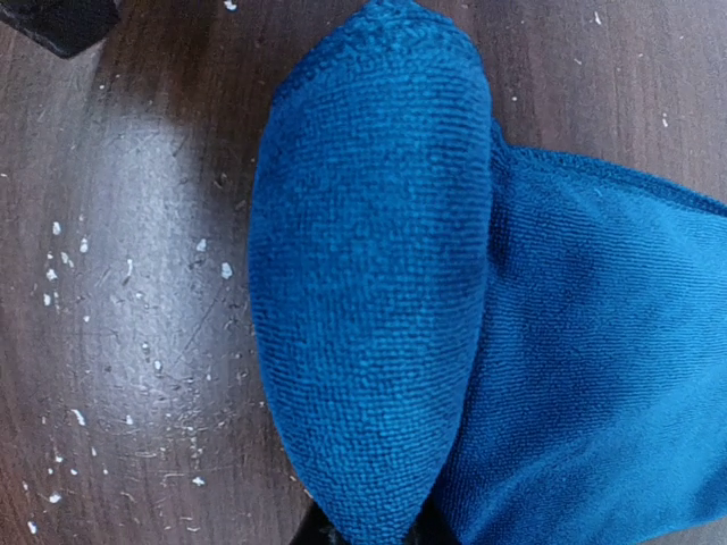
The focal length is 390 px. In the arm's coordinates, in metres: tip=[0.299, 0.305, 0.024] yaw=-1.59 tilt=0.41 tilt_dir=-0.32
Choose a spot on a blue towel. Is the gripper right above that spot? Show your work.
Blue towel: pixel (576, 290)
Spot straight below the gripper: (369, 452)
Gap right in the picture ≈ 0.062 m
Gap up in the picture ≈ 0.047 m
Picture right, in the arm's axes = (cos(yaw), sin(yaw)) = (cos(-1.59), sin(-1.59)) = (-0.019, -1.000)
Picture up, in the arm's axes = (-sin(yaw), cos(yaw)) = (1.000, -0.019)
Move = gap right × picture right + gap up × picture up = 0.062 × (-0.019, -1.000) + 0.047 × (1.000, -0.019) = (0.046, -0.063) m
Target = tip + move = (0.299, 0.305) + (0.046, -0.063) = (0.345, 0.242) m
Length of the move = √(0.046² + (-0.063)²) = 0.078 m
Lined up (within 0.02 m)? 0.078 ≥ 0.02, so no
